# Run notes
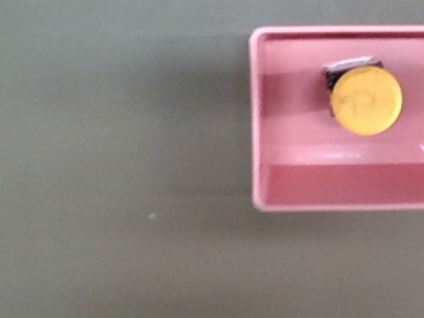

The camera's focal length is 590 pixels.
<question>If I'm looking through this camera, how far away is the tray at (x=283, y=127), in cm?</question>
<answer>about 41.2cm</answer>
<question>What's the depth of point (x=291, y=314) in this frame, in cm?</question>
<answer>about 45.2cm</answer>
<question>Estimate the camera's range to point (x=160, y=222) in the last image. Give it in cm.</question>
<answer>about 43.9cm</answer>
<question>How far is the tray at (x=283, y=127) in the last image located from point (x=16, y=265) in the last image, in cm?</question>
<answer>about 22.5cm</answer>
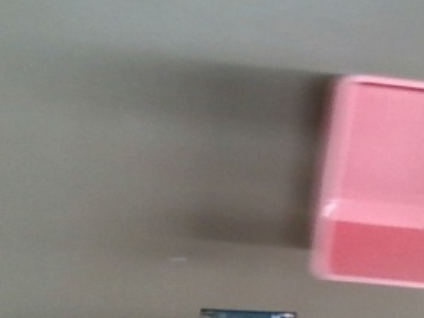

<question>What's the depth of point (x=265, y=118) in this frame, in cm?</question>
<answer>about 35.7cm</answer>
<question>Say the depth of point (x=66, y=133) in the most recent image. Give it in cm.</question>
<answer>about 36.4cm</answer>
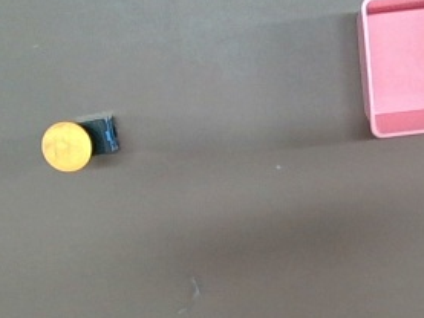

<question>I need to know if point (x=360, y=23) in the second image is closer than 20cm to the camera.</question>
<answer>no</answer>
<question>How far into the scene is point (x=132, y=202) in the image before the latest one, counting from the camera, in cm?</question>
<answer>about 37.3cm</answer>
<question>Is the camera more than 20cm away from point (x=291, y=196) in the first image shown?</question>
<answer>yes</answer>
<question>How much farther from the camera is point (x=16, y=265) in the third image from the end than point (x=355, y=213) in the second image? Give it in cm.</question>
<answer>8.8cm</answer>
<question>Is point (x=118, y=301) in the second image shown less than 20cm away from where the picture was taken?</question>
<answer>no</answer>
